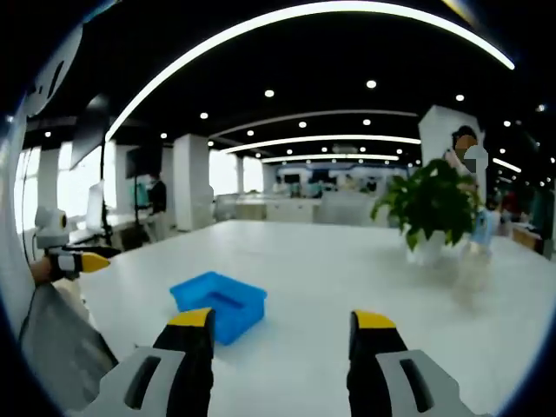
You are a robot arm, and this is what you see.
Q1. Is the potted plant at pixel <430, 203> located more distant from the camera compared to pixel <221, 150>?
[A] Yes
[B] No
A1. [B]

Q2. Next, the distance between the container at pixel <217, 305> and the potted plant at pixel <430, 203>.
[A] 116 centimeters
[B] 56 centimeters
A2. [B]

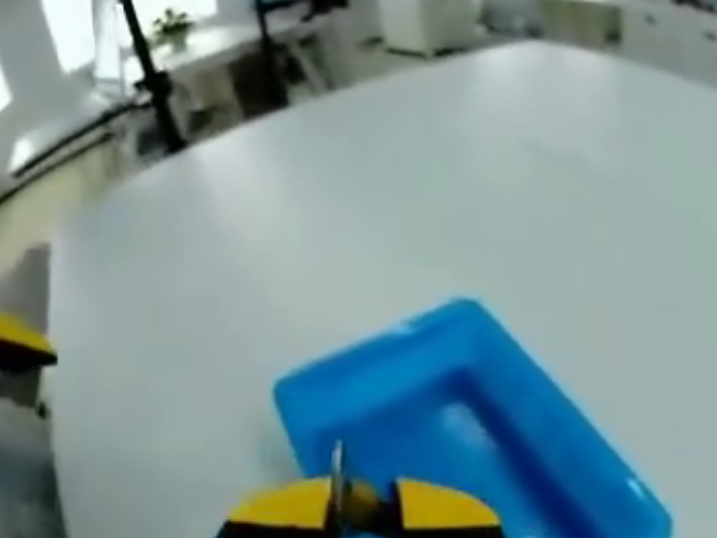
Q3. Is pixel <586, 330> located more distant from the camera compared to the container at pixel <468, 442>?
[A] No
[B] Yes
A3. [B]

Q4. Next, the distance between pixel <305, 324> and pixel <382, 258>.
[A] 5 centimeters
[B] 9 centimeters
A4. [B]

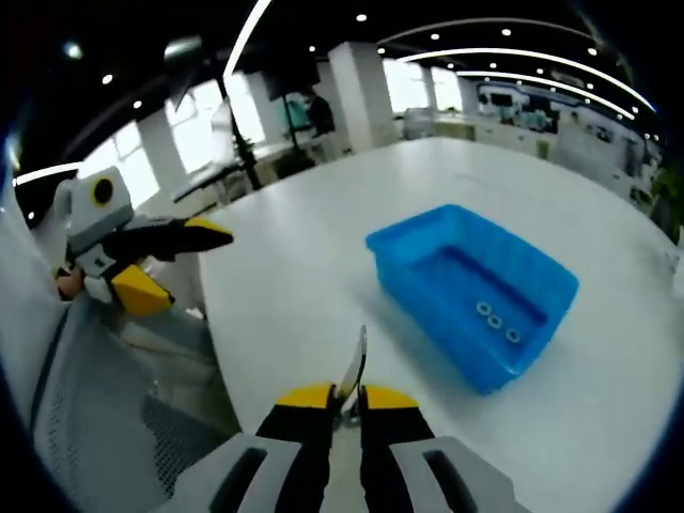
Q5. Is the counter at pixel <283, 294> located more distant from the camera compared to the container at pixel <422, 310>?
[A] Yes
[B] No
A5. [A]

Q6. Next, the distance between pixel <402, 206> and the counter at pixel <283, 294>.
[A] 24 centimeters
[B] 47 centimeters
[C] 90 centimeters
[D] 173 centimeters
A6. [A]

